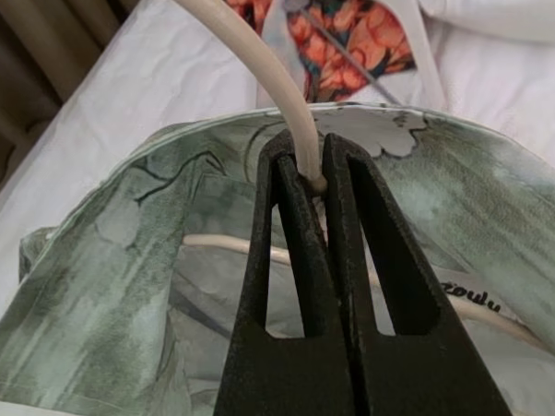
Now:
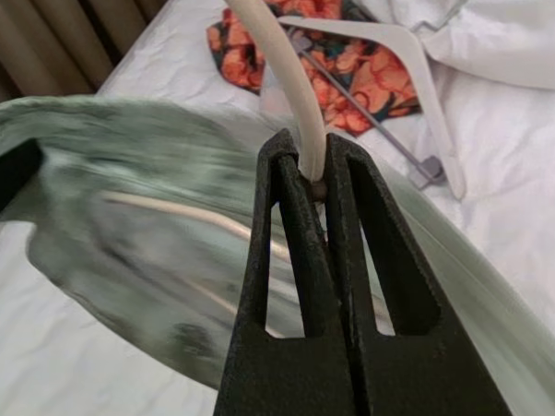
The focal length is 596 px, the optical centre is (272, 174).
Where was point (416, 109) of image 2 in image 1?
[411, 65]
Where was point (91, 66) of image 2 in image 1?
[94, 20]
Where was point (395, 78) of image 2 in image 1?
[391, 35]
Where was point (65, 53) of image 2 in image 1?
[68, 7]
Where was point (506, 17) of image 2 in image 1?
out of view
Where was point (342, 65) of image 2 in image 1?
[339, 22]
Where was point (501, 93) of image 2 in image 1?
[497, 48]
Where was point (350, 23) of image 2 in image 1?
out of view
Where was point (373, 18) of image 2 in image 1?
out of view
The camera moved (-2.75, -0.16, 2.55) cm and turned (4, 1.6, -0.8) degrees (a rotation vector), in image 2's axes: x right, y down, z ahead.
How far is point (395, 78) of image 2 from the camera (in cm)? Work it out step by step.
Match in image 1: (391, 35)
Lens distortion: small
Without the rotation = (391, 35) rotated by (-4, -1.6, 0.8) degrees = (374, 80)
Disparity in x = 374 - 395 = -21 px
Pixels from centre = 374 - 272 = 102 px
Depth = (focal length × move right - pixels from centre × move ahead) / disparity = (596 × (-2.75) - 102 × 2.55) / (-21) = (-1639 - 260.1) / (-21) = -1899.1 / (-21) = 90.4 cm
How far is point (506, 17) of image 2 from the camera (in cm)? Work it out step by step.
Match in image 1: out of view, so can't triangulate
Depth by eye ≈ 80.7 cm
